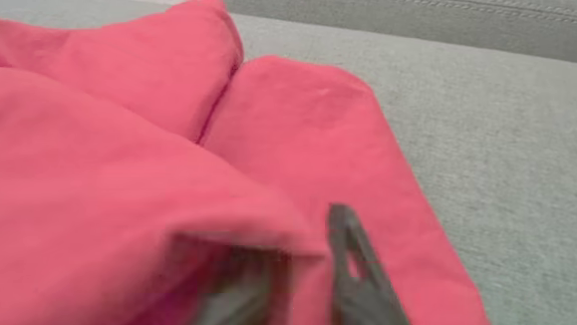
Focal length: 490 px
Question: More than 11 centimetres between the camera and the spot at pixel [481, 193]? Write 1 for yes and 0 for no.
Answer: 1

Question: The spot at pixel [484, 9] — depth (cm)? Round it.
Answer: 39

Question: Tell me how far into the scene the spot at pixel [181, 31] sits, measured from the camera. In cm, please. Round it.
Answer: 20

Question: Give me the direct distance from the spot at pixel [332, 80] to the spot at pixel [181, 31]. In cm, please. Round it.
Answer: 7

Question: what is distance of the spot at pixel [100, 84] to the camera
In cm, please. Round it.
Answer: 19

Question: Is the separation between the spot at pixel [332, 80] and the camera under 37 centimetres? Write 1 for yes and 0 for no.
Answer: 1

